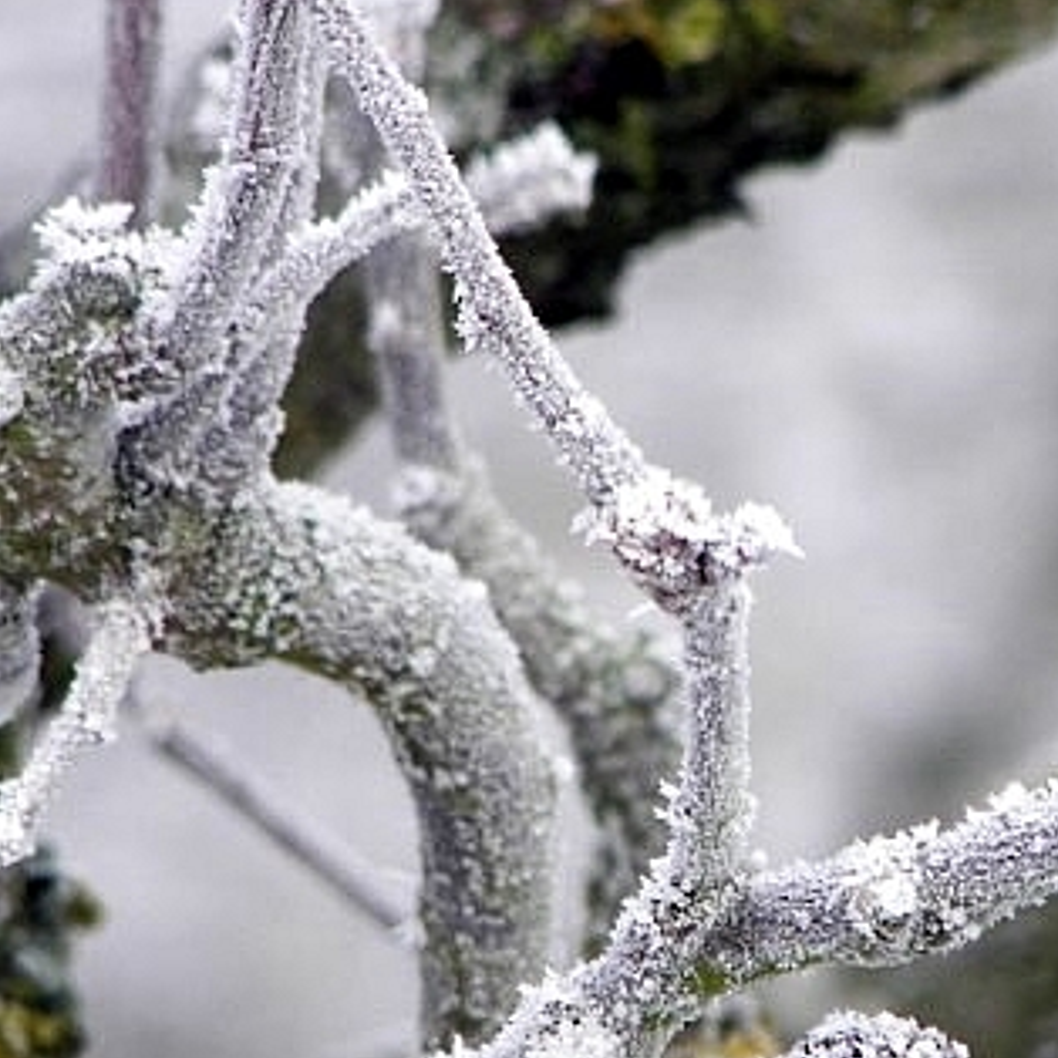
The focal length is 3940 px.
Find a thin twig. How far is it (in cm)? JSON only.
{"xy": [271, 813], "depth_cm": 33.7}
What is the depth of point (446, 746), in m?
0.25
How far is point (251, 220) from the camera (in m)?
0.23
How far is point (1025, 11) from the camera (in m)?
0.34
